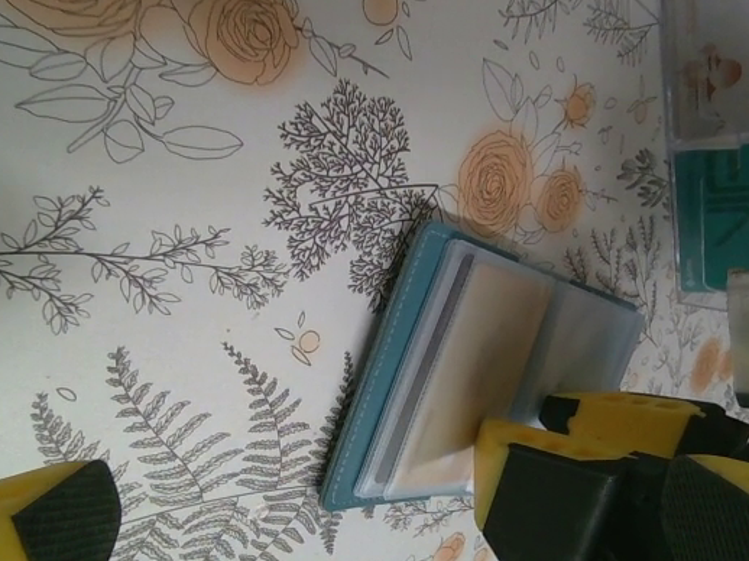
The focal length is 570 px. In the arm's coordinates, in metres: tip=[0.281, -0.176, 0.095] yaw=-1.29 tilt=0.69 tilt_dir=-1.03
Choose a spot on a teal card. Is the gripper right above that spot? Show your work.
Teal card: pixel (741, 198)
Going straight down, the gripper lands at: (204, 341)
Gap right in the image ≈ 0.261 m
Gap up in the image ≈ 0.015 m
Image right, in the arm's axes = (cos(yaw), sin(yaw)) = (cos(-1.29), sin(-1.29)) = (0.277, -0.961)
Image up, in the arm's axes = (-sin(yaw), cos(yaw)) = (0.961, 0.277)
Move = gap right * image right + gap up * image up = 0.261 * (0.277, -0.961) + 0.015 * (0.961, 0.277) = (0.087, -0.247) m
Goal = tip + move = (0.281, -0.176) + (0.087, -0.247) = (0.368, -0.423) m
Distance to move = sqrt(0.087^2 + (-0.247)^2) = 0.262 m
Lined up (within 0.02 m)? 0.262 >= 0.02, so no
